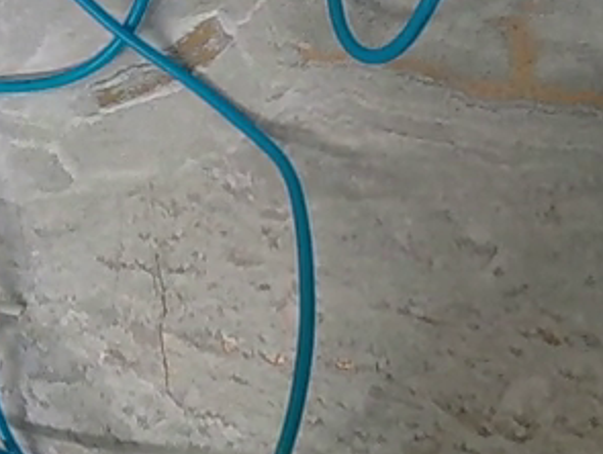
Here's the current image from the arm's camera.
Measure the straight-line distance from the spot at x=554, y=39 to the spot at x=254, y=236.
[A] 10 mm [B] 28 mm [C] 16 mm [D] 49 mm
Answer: [D]
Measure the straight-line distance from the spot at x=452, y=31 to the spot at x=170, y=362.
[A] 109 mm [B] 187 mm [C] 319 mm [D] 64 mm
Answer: [D]
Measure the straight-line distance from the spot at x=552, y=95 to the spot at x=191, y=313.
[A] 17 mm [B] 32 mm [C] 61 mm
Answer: [C]
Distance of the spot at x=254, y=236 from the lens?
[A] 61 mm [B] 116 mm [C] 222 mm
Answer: [B]
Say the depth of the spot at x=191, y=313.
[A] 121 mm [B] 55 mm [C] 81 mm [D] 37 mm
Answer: [A]
